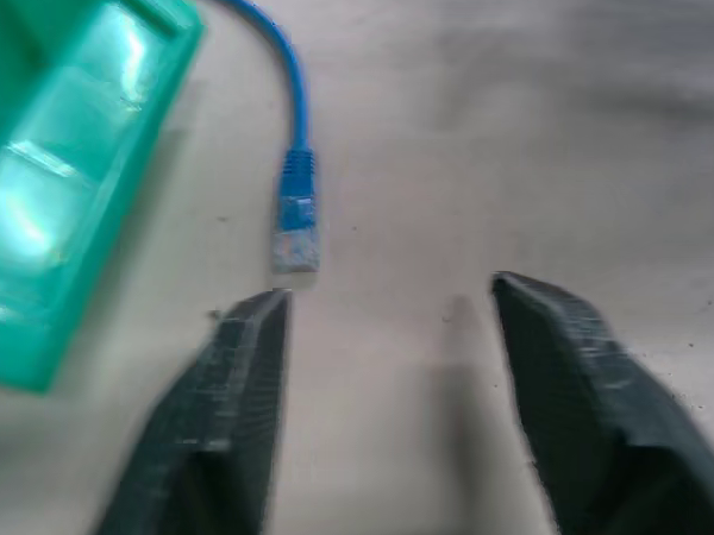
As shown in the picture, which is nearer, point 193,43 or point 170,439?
point 170,439

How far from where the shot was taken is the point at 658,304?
0.111 meters

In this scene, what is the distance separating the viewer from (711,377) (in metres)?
0.100

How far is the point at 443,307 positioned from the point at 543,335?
0.035 meters

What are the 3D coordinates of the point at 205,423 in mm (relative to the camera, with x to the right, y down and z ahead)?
(-20, 21, 62)

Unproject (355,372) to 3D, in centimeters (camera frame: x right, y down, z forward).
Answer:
(0.0, 2.4, 10.6)

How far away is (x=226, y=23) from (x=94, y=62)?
0.242 feet

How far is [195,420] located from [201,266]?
0.068 metres

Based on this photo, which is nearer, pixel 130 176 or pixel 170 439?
pixel 170 439

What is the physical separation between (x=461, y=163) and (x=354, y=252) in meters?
0.043

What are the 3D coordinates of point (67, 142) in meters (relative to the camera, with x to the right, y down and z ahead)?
(-0.069, -0.030, 0.109)

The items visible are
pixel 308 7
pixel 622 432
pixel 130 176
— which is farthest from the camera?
pixel 308 7

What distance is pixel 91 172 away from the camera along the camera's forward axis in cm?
11.0

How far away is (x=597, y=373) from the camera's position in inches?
2.60

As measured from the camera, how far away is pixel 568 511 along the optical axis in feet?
0.232

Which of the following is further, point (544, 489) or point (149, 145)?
point (149, 145)

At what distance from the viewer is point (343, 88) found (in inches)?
6.14

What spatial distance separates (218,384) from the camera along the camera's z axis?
0.219ft

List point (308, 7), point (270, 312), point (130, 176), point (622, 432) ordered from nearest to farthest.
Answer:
point (622, 432) < point (270, 312) < point (130, 176) < point (308, 7)

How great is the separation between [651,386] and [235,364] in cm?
5.9

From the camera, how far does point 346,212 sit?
0.130m

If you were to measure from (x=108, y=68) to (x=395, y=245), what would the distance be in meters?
0.089

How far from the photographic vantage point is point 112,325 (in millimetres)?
115
